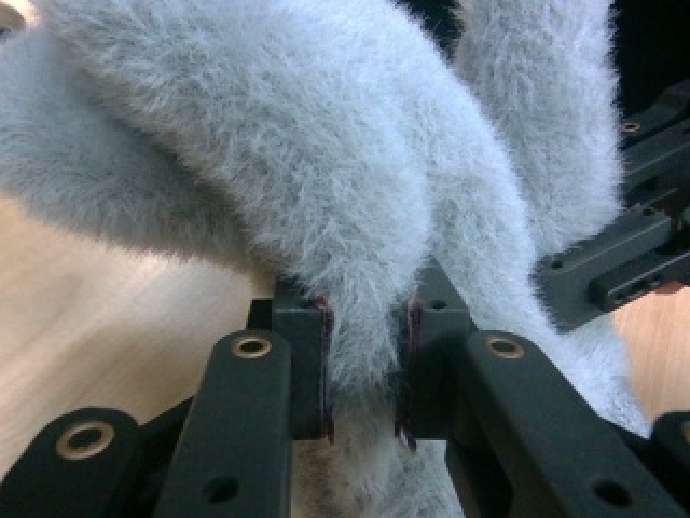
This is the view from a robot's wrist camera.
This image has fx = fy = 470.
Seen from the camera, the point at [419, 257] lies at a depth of 8.8 cm.
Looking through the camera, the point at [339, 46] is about 8.3 cm away.
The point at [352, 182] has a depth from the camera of 8.2 cm.
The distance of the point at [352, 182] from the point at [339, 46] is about 2.4 cm.
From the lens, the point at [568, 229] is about 11.9 cm away.
